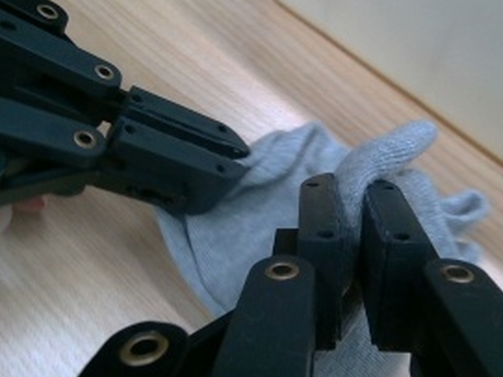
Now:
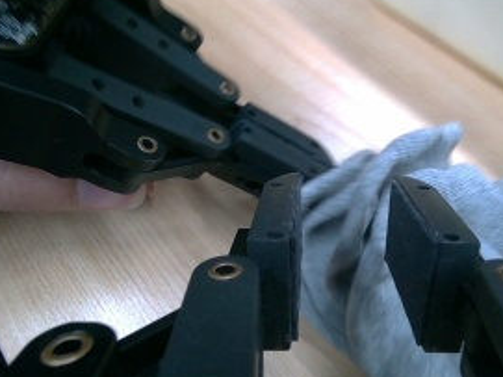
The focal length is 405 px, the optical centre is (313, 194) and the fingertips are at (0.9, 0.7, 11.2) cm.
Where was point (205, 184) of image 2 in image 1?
[95, 198]
